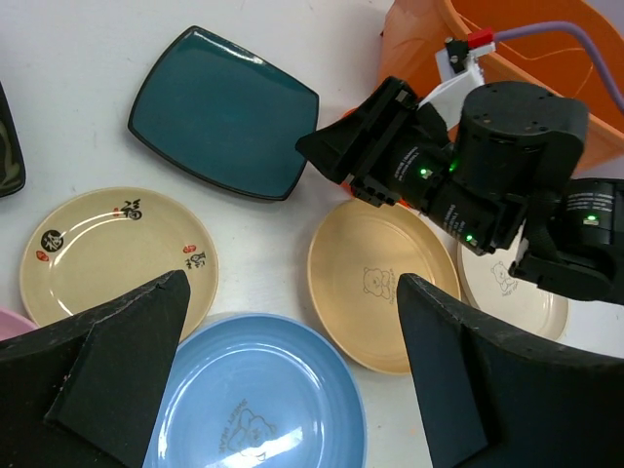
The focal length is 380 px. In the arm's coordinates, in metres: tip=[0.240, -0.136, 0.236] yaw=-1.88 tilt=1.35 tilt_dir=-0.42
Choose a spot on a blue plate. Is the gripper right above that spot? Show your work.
Blue plate: at (253, 400)
Spot straight below the gripper: (192, 351)
Error right in the image ≈ 0.061 m
Error up in the image ≈ -0.035 m
Image right, in the arm's axes = (cos(yaw), sin(yaw)) = (cos(-1.88), sin(-1.88)) = (-0.304, -0.953)
Image up, in the arm's axes = (-sin(yaw), cos(yaw)) = (0.953, -0.304)
Move = error right * image right + error up * image up = 0.061 * (-0.304, -0.953) + (-0.035) * (0.953, -0.304) = (-0.052, -0.047) m
New position = tip + move = (0.240, -0.136) + (-0.052, -0.047) = (0.188, -0.183) m
Distance to move = sqrt((-0.052)^2 + (-0.047)^2) = 0.070 m
Lined up (within 0.02 m)? 0.070 >= 0.02, so no
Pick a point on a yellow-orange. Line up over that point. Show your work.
Yellow-orange: at (376, 283)
Spot straight below the gripper: (192, 351)
Error right in the image ≈ 0.195 m
Error up in the image ≈ 0.091 m
Image right, in the arm's axes = (cos(yaw), sin(yaw)) = (cos(-1.88), sin(-1.88)) = (-0.304, -0.953)
Image up, in the arm's axes = (-sin(yaw), cos(yaw)) = (0.953, -0.304)
Move = error right * image right + error up * image up = 0.195 * (-0.304, -0.953) + 0.091 * (0.953, -0.304) = (0.027, -0.213) m
New position = tip + move = (0.240, -0.136) + (0.027, -0.213) = (0.267, -0.349) m
Distance to move = sqrt(0.027^2 + (-0.213)^2) = 0.215 m
Lined up before the move (within 0.02 m)? 0.215 >= 0.02, so no
